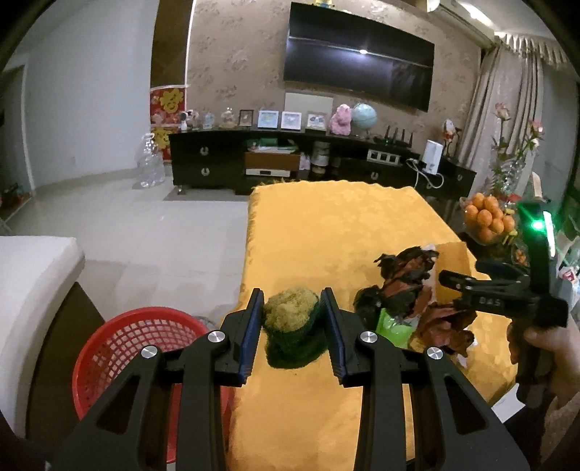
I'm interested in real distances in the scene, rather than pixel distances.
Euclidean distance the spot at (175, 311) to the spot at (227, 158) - 1.26 m
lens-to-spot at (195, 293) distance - 0.77 m
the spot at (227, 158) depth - 1.32 m
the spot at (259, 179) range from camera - 1.44 m
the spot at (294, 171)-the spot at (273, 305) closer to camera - the spot at (273, 305)
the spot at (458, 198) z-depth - 1.48 m
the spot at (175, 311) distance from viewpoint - 0.25 m
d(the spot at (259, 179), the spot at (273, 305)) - 1.42 m
